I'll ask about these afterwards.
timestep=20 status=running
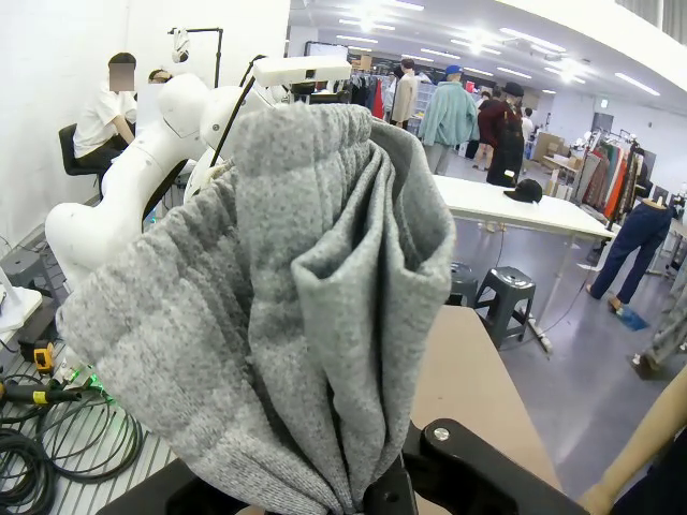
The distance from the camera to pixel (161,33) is 2.79 metres.
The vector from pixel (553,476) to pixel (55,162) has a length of 3.55 metres.
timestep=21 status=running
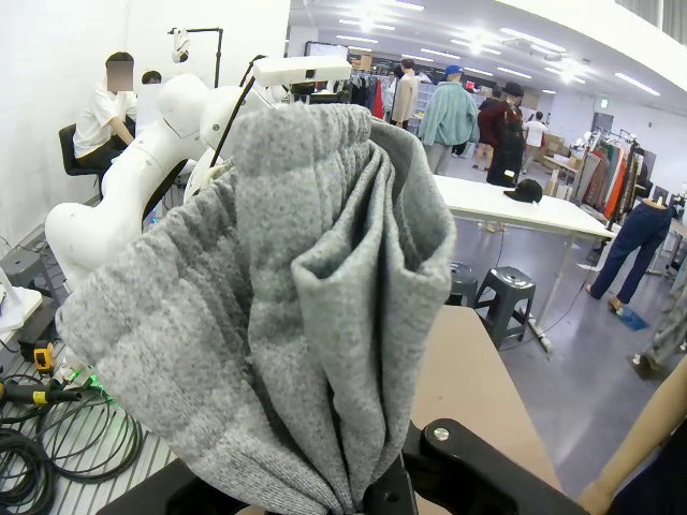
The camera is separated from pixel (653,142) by 4.59 metres.
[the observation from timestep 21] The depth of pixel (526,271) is 3.32 metres.
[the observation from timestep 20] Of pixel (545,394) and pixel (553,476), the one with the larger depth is pixel (545,394).
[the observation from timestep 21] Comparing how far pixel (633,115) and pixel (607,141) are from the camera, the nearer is pixel (607,141).
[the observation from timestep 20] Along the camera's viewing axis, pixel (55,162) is 2.48 metres out.
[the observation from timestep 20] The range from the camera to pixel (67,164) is 2.18 metres.
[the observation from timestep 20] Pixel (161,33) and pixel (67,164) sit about 1.55 metres from each other.
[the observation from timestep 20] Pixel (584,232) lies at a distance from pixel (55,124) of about 3.76 metres.
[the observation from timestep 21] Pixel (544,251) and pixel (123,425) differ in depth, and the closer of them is pixel (123,425).
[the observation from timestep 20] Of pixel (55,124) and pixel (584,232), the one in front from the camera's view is pixel (584,232).
